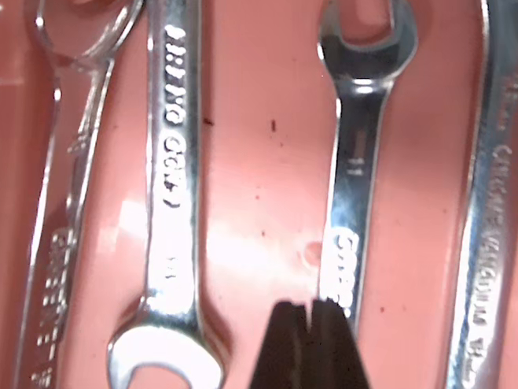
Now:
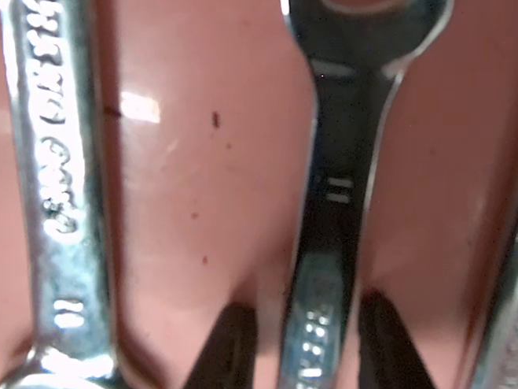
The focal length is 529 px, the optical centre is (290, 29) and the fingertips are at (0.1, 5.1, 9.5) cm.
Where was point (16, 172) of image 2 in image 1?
[145, 163]
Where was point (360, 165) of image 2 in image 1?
[368, 150]
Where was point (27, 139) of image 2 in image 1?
[155, 138]
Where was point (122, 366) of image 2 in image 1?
[202, 321]
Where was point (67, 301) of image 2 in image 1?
[171, 261]
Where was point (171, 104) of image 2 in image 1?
[245, 115]
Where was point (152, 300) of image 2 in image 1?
[225, 267]
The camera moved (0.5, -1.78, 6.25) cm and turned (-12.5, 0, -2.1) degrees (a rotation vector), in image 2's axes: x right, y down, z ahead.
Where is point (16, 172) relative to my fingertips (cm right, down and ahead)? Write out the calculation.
In image 1: (145, 163)
Lens distortion: small
Corrected for the turn = (145, 163) rotated by (12.5, 0, 2.1) degrees = (147, 40)
Parallax in y = 40 − 172 = -132 px
Pixels from centre = 40 − 29 = 11 px
Depth = (focal length × move down − pixels from centre × move ahead) / parallax = (529 × (-1.78) − 11 × 6.25) / (-132) = (-941.62 − 68.75) / (-132) = -1010.37 / (-132) = 7.7 cm
Right of the camera ≈ -4.0 cm
Down from the camera ≈ 1.9 cm
Offset = (right, down, depth) − fingertips = (-4.0, 1.9, 7.7) − (0.1, 5.1, 9.5) = (-4.1, -3.2, -1.8) cm
Would the fingertips close on that exact spot? no
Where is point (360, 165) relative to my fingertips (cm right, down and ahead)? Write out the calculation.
In image 1: (368, 150)
Lens distortion: small
Corrected for the turn = (368, 150) rotated by (12.5, 0, 2.1) degrees = (364, 35)
Parallax in y = 35 − 165 = -130 px
Pixels from centre = 35 − 29 = 6 px
Depth = (focal length × move down − pixels from centre × move ahead) / parallax = (529 × (-1.78) − 6 × 6.25) / (-130) = (-941.62 − 37.5) / (-130) = -979.12 / (-130) = 7.5 cm
Right of the camera = (x − centre x) × depth / focal length = (360 − 290) × 7.5 / 529 = 1.0 cm
Down from the camera = (y − centre y) × depth / focal length = (165 − 29) × 7.5 / 529 = 1.9 cm
Offset = (right, down, depth) − fingertips = (1.0, 1.9, 7.5) − (0.1, 5.1, 9.5) = (0.9, -3.2, -2.0) cm
Would the fingertips close on that exact spot? no
